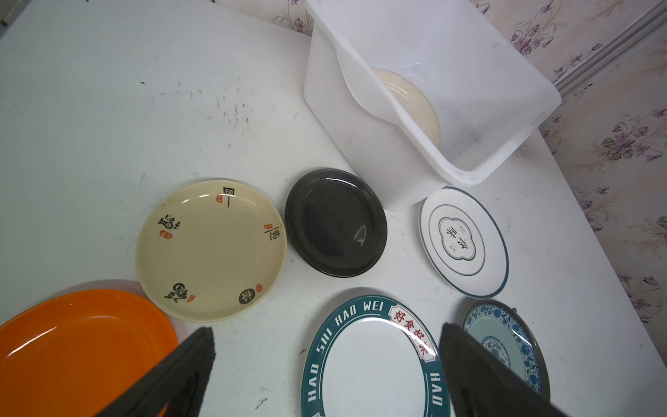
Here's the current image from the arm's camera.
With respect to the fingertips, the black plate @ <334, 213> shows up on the right side of the frame.
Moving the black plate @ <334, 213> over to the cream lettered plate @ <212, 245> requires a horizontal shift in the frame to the left.
